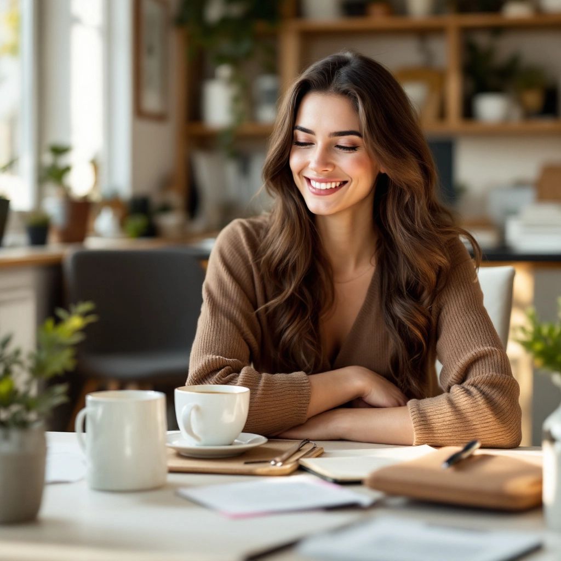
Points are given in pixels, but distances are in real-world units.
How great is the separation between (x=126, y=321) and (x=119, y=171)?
1.39m

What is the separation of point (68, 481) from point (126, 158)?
3472mm

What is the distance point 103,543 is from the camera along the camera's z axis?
0.84 m

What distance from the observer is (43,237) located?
3301mm

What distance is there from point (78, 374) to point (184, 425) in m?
1.96

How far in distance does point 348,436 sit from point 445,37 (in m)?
4.14

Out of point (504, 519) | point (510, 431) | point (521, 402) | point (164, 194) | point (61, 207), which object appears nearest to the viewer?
point (504, 519)

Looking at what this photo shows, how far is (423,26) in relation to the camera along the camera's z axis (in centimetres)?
489

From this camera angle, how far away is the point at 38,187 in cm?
371

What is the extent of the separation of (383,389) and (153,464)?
25.4 inches

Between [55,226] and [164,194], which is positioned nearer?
[55,226]

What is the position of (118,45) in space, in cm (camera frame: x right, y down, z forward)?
(-78, -113, 439)

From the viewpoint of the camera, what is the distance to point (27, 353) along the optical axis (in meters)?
0.92

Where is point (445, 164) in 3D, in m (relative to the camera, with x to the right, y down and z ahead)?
(0.94, -0.66, 5.18)

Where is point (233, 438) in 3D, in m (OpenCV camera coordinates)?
(-0.06, 0.21, 1.20)

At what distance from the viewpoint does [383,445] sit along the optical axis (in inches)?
52.8

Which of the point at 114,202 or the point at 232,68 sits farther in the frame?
the point at 232,68

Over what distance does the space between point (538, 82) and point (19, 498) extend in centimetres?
447

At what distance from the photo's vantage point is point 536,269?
114 inches

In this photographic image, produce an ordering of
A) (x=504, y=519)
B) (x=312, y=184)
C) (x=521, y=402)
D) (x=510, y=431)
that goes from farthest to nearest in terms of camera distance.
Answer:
1. (x=521, y=402)
2. (x=312, y=184)
3. (x=510, y=431)
4. (x=504, y=519)

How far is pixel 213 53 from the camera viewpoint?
505 cm

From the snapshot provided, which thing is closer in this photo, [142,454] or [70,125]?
[142,454]

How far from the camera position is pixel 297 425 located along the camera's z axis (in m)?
1.46
